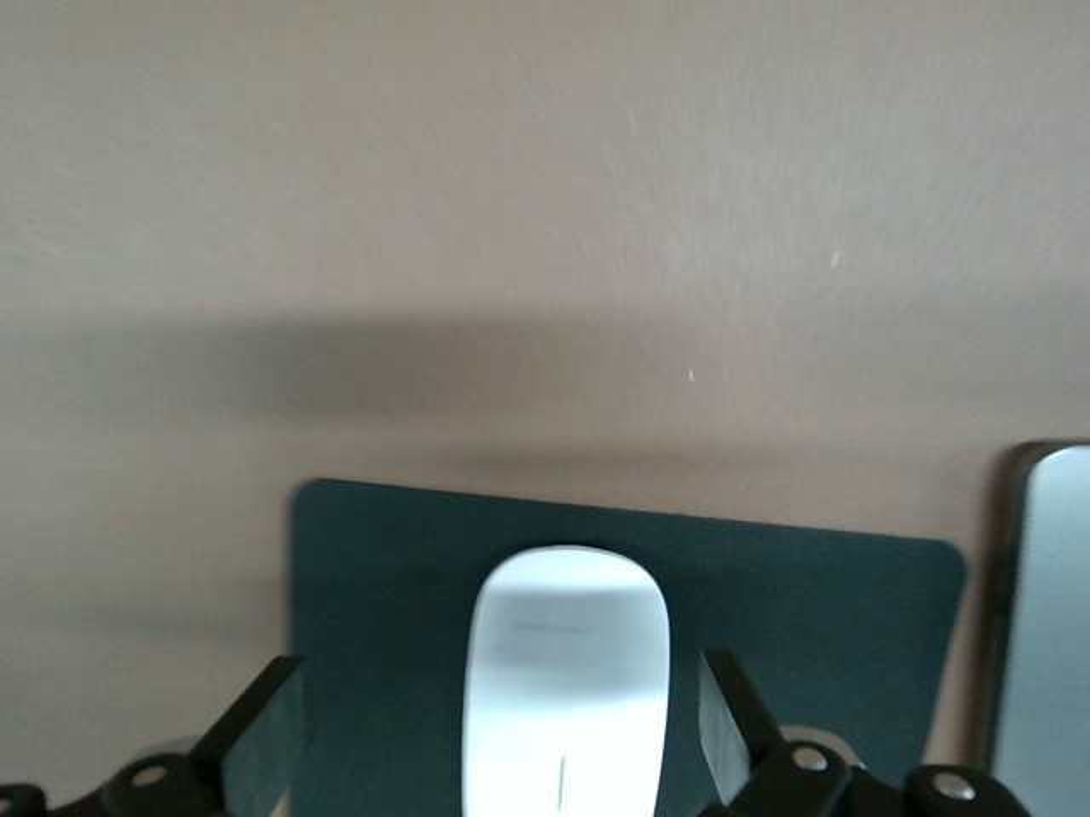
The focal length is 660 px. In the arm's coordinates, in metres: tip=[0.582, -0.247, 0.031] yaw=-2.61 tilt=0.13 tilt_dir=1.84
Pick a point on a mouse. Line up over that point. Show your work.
Mouse: at (564, 690)
Spot straight below the gripper: (517, 614)
Gap right in the picture ≈ 0.013 m
Gap up in the picture ≈ -0.023 m
Picture right, in the arm's axes = (cos(yaw), sin(yaw)) = (cos(-2.61), sin(-2.61)) = (-0.862, -0.507)
Picture up, in the arm's axes = (-sin(yaw), cos(yaw)) = (0.507, -0.862)
Move = gap right × picture right + gap up × picture up = 0.013 × (-0.862, -0.507) + (-0.023) × (0.507, -0.862) = (-0.023, 0.013) m
New position = tip + move = (0.582, -0.247) + (-0.023, 0.013) = (0.559, -0.234) m
Length of the move = √((-0.023)² + 0.013²) = 0.026 m
Already lined up (within 0.02 m)? 0.026 ≥ 0.02, so no
